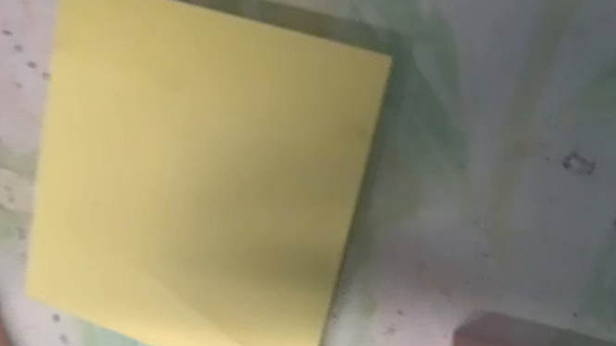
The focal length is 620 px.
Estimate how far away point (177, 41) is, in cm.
14.0
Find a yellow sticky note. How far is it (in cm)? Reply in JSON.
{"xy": [211, 113], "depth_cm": 14.1}
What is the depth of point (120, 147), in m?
0.148
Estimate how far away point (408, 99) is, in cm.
13.5
